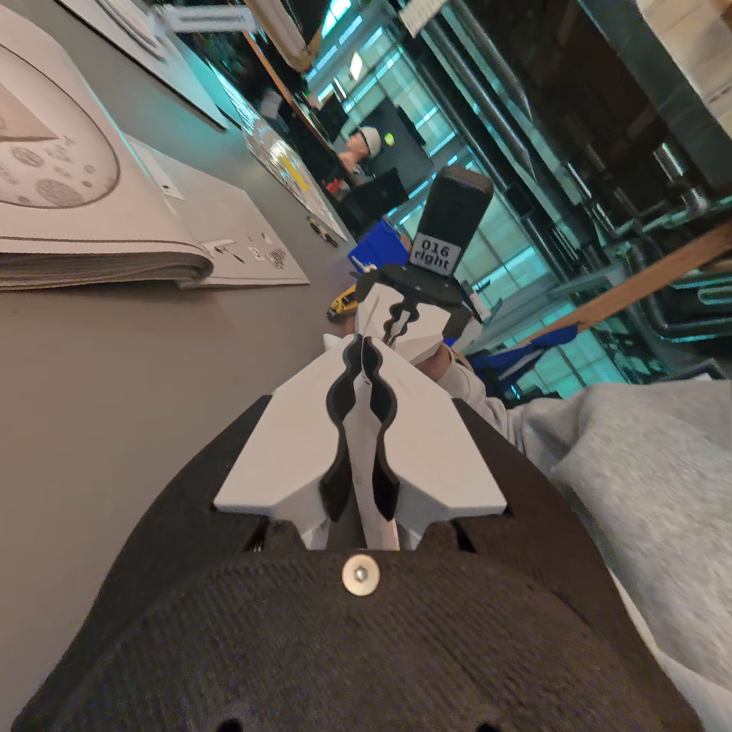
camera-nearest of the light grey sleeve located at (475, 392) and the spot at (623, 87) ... the light grey sleeve located at (475, 392)
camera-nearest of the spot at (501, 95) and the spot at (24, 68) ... the spot at (24, 68)
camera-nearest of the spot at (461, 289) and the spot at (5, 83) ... the spot at (5, 83)
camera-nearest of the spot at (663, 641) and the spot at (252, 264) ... the spot at (663, 641)
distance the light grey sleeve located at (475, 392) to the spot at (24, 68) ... 38.4 cm
